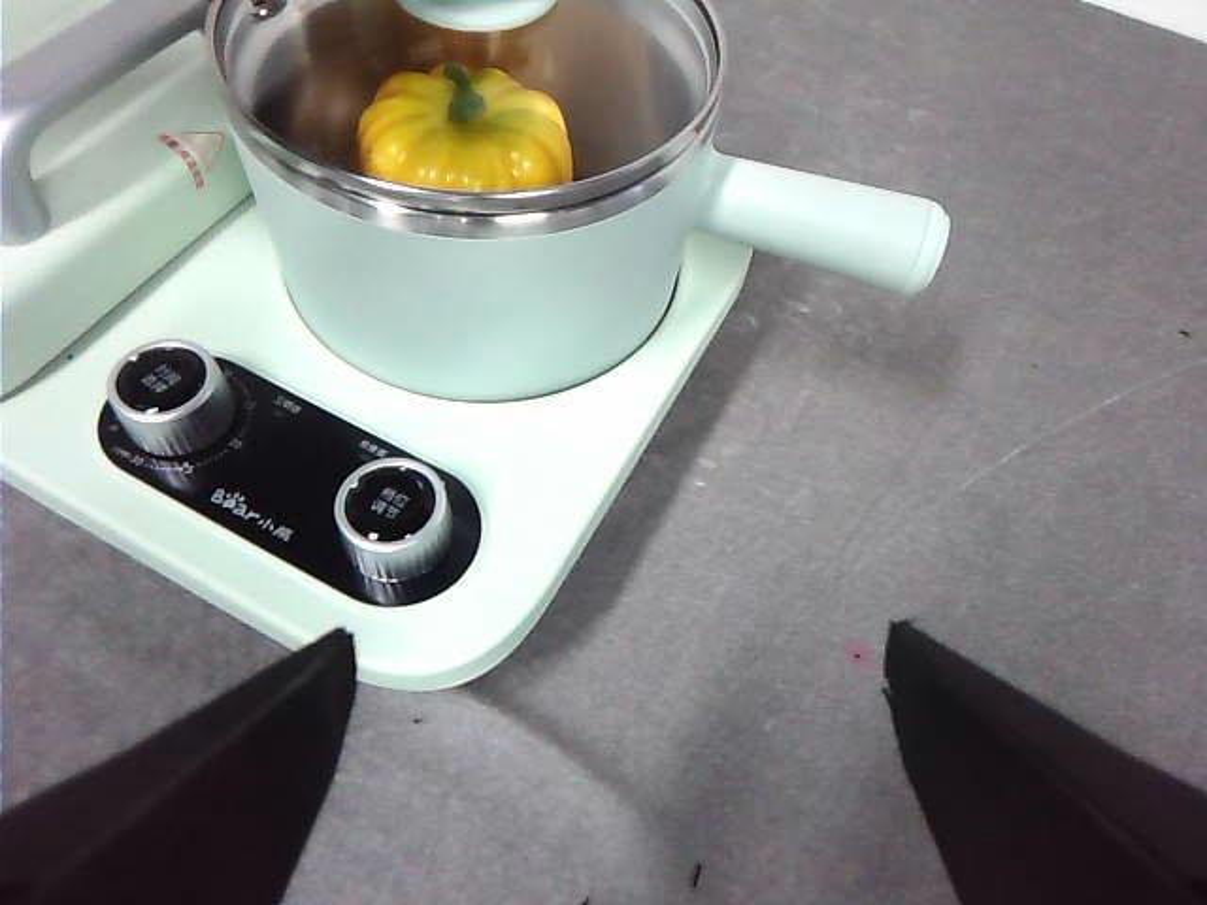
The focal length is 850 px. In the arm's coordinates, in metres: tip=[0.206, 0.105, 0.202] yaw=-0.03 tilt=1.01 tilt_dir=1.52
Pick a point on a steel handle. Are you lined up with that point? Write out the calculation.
Steel handle: pixel (61, 74)
Spot straight below the gripper: (593, 892)
Gap right in the image ≈ -0.174 m
Gap up in the image ≈ 0.200 m
Image right, in the arm's axes = (cos(yaw), sin(yaw)) = (cos(-0.03), sin(-0.03)) = (1.000, -0.030)
Image up, in the arm's axes = (-sin(yaw), cos(yaw)) = (0.030, 1.000)
Move = gap right · image right + gap up · image up = -0.174 · (1.000, -0.030) + 0.200 · (0.030, 1.000) = (-0.168, 0.205) m
Target = tip + move = (0.206, 0.105) + (-0.168, 0.205) = (0.038, 0.310) m
Distance to move = √((-0.168)² + 0.205²) = 0.265 m
Lined up (within 0.02 m)? 0.265 ≥ 0.02, so no
